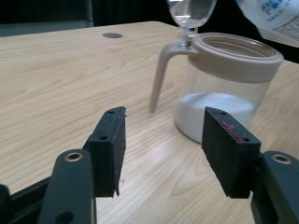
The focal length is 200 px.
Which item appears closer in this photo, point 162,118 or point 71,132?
point 71,132

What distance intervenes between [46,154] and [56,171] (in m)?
0.133

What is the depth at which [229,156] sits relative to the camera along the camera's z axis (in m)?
0.078

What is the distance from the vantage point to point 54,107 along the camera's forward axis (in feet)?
0.757

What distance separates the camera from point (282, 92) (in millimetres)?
330

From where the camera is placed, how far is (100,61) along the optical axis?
0.357 meters

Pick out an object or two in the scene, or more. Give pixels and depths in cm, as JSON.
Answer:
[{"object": "jar", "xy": [222, 93], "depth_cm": 17.4}]

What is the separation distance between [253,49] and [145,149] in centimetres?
14.3

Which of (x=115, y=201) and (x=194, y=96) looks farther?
(x=194, y=96)

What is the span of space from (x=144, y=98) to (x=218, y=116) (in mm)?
184

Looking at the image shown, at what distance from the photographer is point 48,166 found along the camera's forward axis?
0.542 feet

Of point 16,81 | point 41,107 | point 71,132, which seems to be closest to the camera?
point 71,132

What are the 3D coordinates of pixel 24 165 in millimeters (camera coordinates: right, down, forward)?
(-102, 44, 163)

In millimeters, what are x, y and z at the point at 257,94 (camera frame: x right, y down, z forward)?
(93, -15, 177)

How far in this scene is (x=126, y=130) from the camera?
0.214 metres

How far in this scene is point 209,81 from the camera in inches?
6.82

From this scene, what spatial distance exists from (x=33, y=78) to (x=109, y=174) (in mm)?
262

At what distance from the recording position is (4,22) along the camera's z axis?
130.6 centimetres
